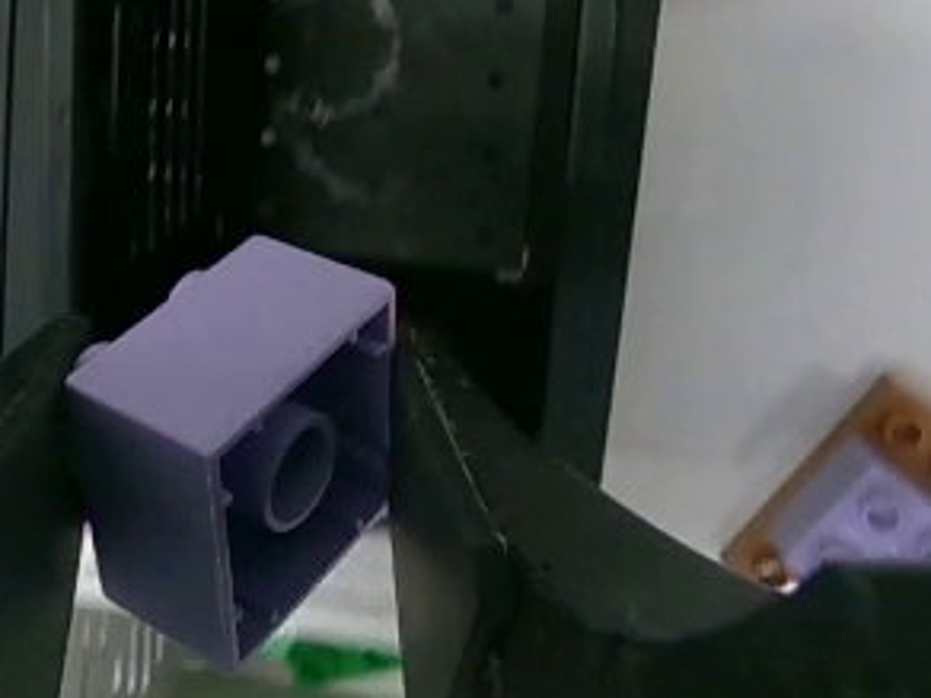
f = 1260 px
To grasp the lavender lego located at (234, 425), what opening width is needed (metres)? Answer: 0.045m
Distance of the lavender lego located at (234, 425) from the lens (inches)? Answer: 4.9in
